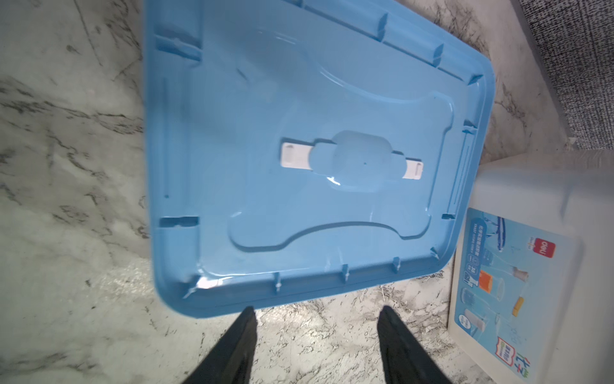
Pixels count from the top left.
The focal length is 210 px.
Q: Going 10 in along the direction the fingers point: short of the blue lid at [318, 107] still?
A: No
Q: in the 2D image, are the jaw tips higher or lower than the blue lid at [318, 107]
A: Lower
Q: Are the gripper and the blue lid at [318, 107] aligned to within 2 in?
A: No
